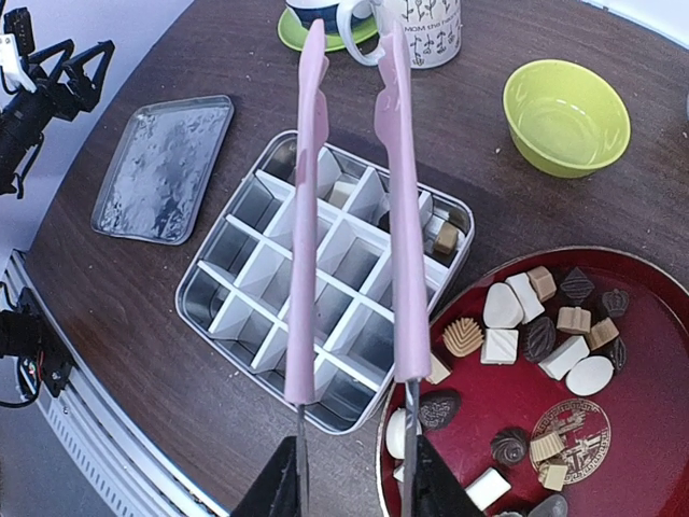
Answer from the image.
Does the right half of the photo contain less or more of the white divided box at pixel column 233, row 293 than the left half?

less

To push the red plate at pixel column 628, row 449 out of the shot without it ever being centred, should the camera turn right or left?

left

